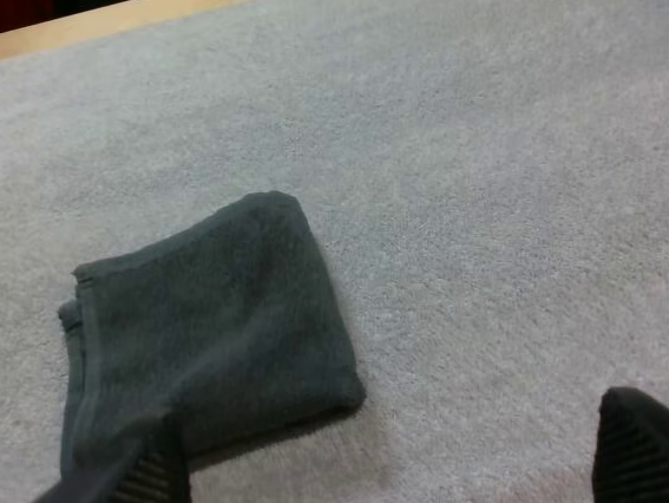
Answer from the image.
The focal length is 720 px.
Any idea how far the surface at column 548, row 143 is from the surface at column 522, row 446 in cm?
approx. 20.6 centimeters
How far back from the lens is the surface at column 622, row 465 in cm?
approx. 8.9 centimeters
Range to the surface at column 522, row 446 in cm?
approx. 31.4 centimeters
depth from camera for the surface at column 536, row 131
Report lengths in cm.
approx. 45.2 centimeters
Need depth of the surface at column 548, row 143 from the camera. Report lengths in cm.
approx. 44.3 centimeters
Where along the depth axis is the surface at column 341, row 106, counting from the camera in cm?
approx. 49.4 centimeters
